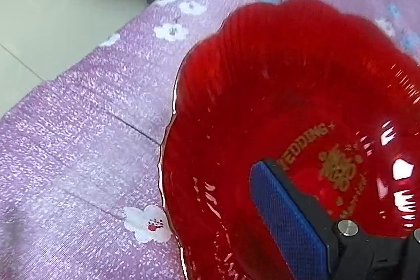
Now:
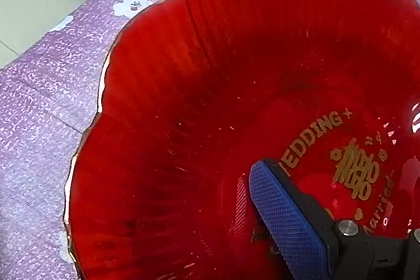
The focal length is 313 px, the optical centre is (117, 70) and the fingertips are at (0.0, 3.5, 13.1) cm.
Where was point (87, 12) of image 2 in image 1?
[132, 32]
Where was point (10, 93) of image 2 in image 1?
[75, 96]
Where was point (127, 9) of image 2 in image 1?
[167, 33]
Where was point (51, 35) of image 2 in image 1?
[102, 49]
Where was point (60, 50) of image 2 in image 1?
[115, 63]
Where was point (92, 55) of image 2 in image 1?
[143, 70]
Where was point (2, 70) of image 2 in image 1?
[61, 76]
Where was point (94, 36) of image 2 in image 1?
[142, 53]
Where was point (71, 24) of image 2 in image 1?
[119, 41]
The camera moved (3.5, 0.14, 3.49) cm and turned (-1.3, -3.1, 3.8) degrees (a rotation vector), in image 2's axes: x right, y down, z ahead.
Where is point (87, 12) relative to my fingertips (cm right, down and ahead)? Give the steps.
Same point in image 1: (132, 32)
Lens distortion: small
Without the rotation = (132, 32) rotated by (1.3, 3.1, -3.8) degrees = (146, 23)
Parallax in x = 146 − 87 = 59 px
Pixels from centre = 146 − 117 = 29 px
Depth = (focal length × move right − pixels from centre × move ahead) / parallax = (313 × 3.5 − 29 × 3.49) / 59 = (1095.5 − 101.21) / 59 = 994.29 / 59 = 16.9 cm
Right of the camera = (x − centre x) × depth / focal length = (87 − 117) × 16.9 / 313 = -1.6 cm
Down from the camera = (y − centre y) × depth / focal length = (12 − 70) × 16.9 / 313 = -3.1 cm
From the fingertips = (right, down, depth) − fingertips = (-1.6, -3.1, 16.9) − (0.0, 3.5, 13.1) = (-1.6, -6.6, 3.8) cm
Between the fingers? no
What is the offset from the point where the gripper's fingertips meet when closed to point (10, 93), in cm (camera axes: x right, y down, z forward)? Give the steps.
Same point in image 1: (75, 96)
Lens distortion: small
Without the rotation = (75, 96) rotated by (1.3, 3.1, -3.8) degrees = (94, 91)
Parallax in x = 94 − 10 = 84 px
Pixels from centre = 94 − 117 = -23 px
Depth = (focal length × move right − pixels from centre × move ahead) / parallax = (313 × 3.5 − (-23) × 3.49) / 84 = (1095.5 − (-80.27)) / 84 = 1175.77 / 84 = 14.0 cm
Right of the camera ≈ -5.0 cm
Down from the camera ≈ 1.1 cm
From the fingertips = (right, down, depth) − fingertips = (-5.0, 1.1, 14.0) − (0.0, 3.5, 13.1) = (-5.0, -2.4, 0.9) cm
Between the fingers? no
